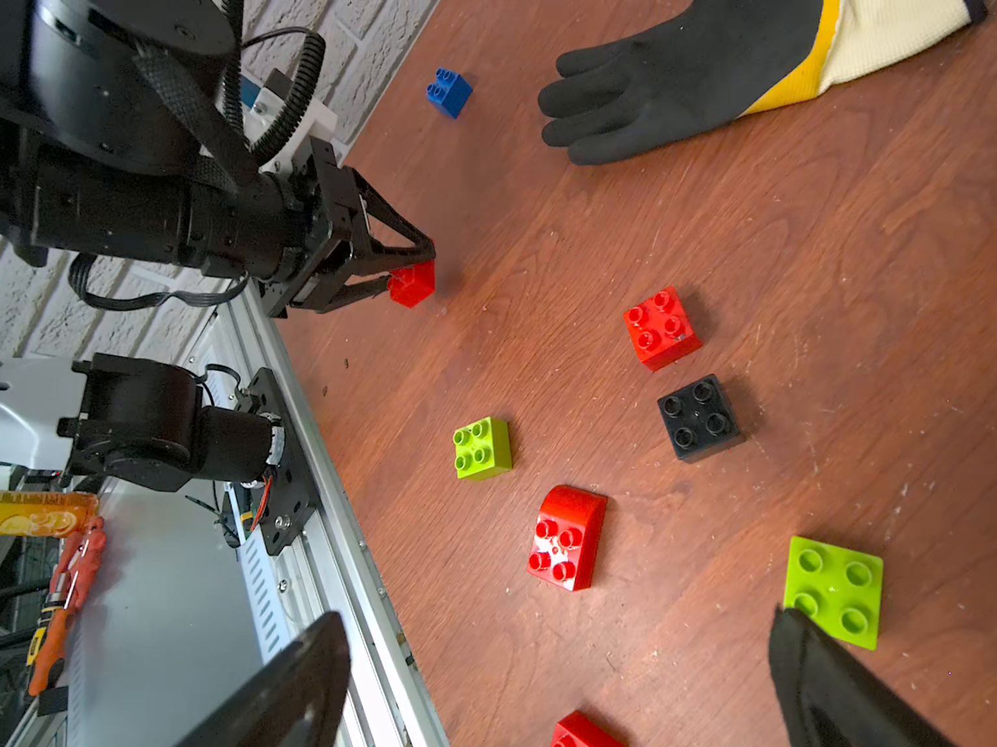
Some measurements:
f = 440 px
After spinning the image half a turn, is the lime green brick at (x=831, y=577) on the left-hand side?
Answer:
Yes
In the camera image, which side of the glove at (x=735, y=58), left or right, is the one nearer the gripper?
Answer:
Left
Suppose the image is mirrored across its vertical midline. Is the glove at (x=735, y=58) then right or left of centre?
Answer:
Left
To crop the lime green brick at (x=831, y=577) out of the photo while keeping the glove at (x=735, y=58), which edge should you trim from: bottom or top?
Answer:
Bottom
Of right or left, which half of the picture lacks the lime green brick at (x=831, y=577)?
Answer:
Left
